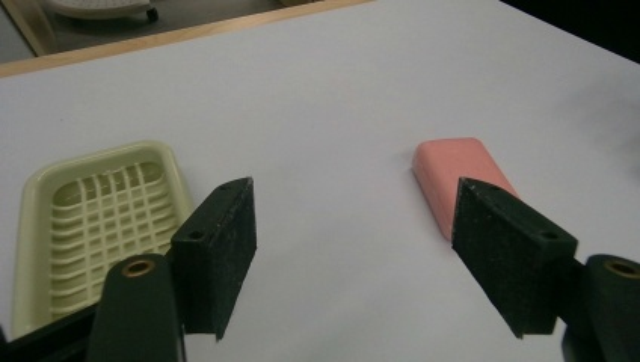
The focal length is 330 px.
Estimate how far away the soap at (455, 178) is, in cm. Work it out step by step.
Actual size ≈ 5.8 cm
Endpoints: (425, 198), (491, 155)
Apparent size = √((491 − 425)² + (198 − 155)²) = 79 px
Depth = focal length × actual size ÷ apparent size = 330 × 5.8 ÷ 79 = 24.2 cm
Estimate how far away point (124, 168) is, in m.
0.219
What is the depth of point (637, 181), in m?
0.272
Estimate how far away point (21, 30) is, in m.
1.054
